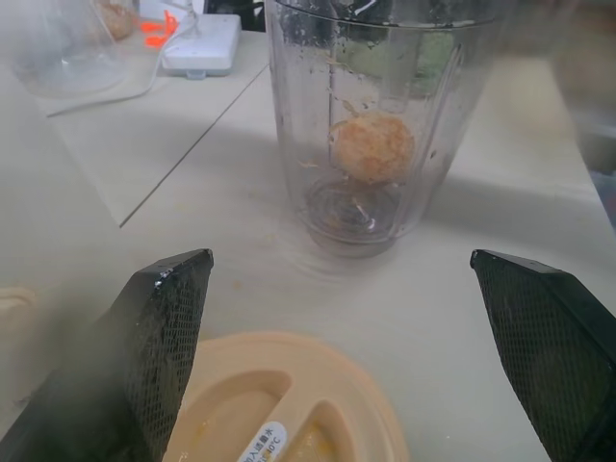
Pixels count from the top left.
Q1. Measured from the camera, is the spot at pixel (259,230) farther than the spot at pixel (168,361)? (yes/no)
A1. Yes.

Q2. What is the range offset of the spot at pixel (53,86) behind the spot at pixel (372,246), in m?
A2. About 0.182 m.

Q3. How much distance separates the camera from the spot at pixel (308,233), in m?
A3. About 0.287 m.

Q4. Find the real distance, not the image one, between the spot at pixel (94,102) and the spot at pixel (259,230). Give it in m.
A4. About 0.283 m.

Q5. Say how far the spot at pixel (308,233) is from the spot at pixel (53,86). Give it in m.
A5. About 0.381 m.

